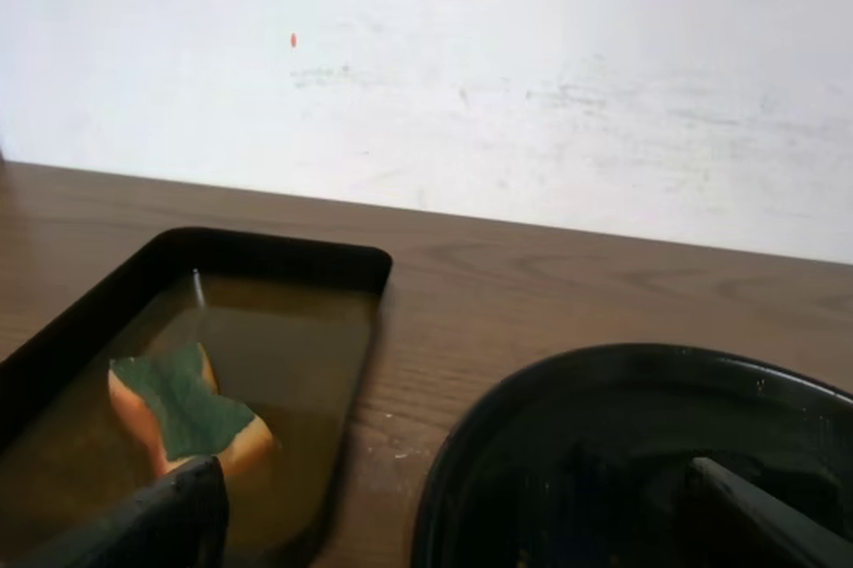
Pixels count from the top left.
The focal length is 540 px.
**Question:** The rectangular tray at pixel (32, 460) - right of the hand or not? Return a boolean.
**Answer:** false

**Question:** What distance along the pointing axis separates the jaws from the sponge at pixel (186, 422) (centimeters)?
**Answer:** 14.4 cm in the pointing direction.

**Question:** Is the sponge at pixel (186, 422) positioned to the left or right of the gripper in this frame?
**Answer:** Looks like left.

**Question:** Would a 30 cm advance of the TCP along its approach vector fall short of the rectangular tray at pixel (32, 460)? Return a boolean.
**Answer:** false

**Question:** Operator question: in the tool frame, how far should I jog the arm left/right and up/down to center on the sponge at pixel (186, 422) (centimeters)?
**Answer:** Shift 13.5 cm left and 10.4 cm down.

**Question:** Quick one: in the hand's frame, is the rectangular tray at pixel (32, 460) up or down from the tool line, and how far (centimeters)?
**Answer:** It's 12.5 cm down.

